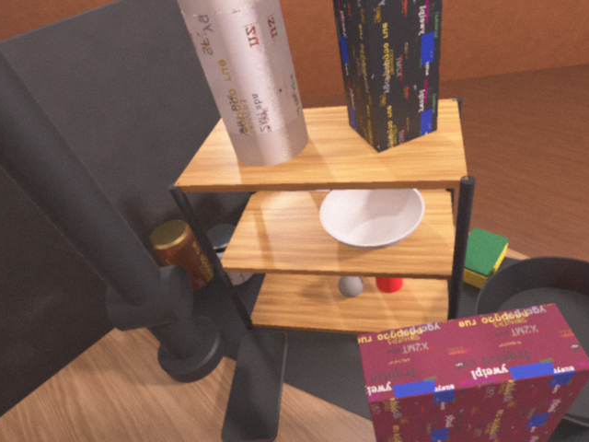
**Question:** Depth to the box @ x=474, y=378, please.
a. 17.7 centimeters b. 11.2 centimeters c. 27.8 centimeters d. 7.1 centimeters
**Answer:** c.

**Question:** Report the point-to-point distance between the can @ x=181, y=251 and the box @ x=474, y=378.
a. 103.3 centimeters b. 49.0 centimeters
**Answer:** b.

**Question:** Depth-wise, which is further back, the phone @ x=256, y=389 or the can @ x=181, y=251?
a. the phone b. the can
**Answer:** b.

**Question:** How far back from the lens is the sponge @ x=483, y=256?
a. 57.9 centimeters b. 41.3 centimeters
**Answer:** a.

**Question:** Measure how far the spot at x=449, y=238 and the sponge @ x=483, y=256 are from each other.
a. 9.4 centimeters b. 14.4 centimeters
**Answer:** b.

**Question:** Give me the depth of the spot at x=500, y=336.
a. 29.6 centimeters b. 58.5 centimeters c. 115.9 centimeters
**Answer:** a.

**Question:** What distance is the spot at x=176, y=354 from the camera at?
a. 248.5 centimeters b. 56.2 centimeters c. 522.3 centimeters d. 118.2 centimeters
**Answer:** b.

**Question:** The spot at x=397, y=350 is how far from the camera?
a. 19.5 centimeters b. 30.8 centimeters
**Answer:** b.

